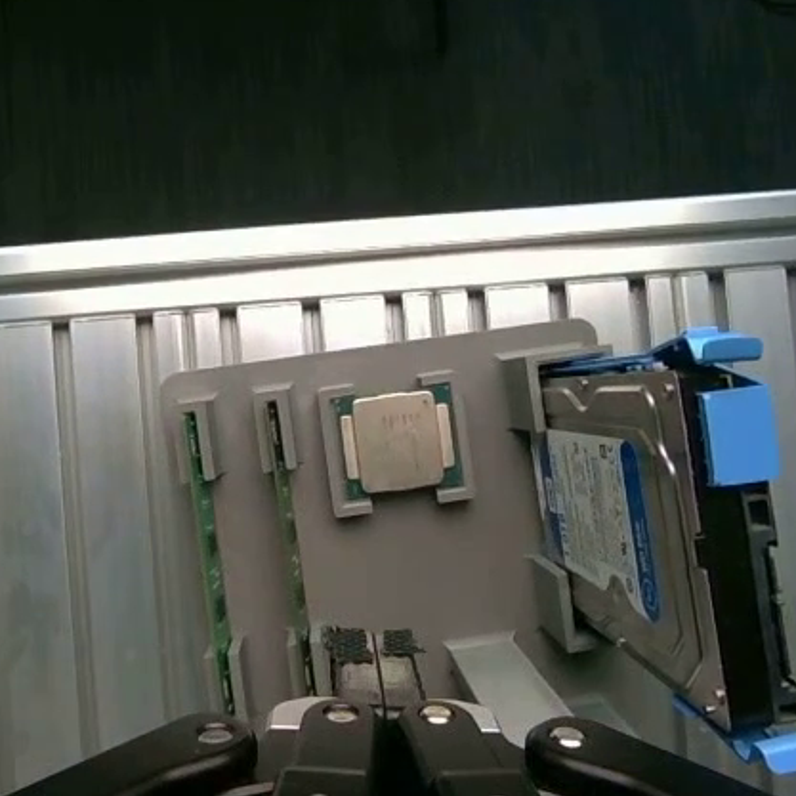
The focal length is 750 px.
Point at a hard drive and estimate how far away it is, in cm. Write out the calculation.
Pixel: (665, 552)
Endpoints: (634, 371), (686, 701)
Apparent span = sqrt((686 - 634)^2 + (701 - 371)^2) = 334 px
True span ≈ 10.0 cm
Depth = focal length * true span / apparent span = 750 * 10.0 / 334 = 22.5 cm
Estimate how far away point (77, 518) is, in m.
0.352
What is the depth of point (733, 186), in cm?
124.6
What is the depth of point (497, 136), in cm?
123.4
